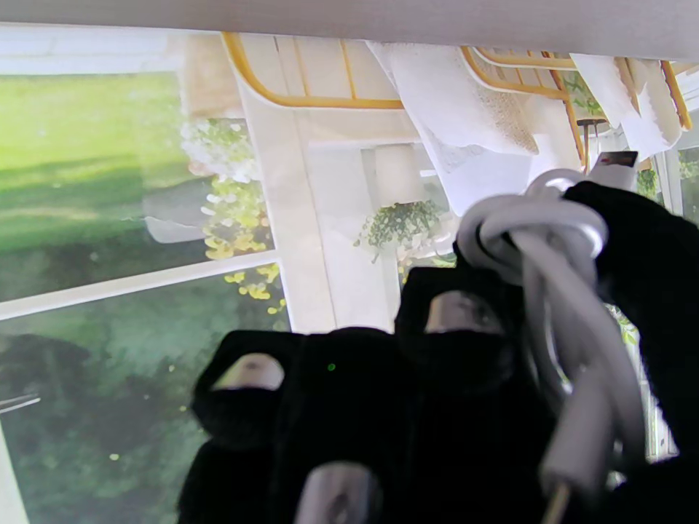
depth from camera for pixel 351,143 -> About 431 millimetres.
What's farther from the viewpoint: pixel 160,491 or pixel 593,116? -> Pixel 593,116.
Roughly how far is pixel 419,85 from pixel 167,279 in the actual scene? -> About 341 millimetres.
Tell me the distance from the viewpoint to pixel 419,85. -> About 463 millimetres.
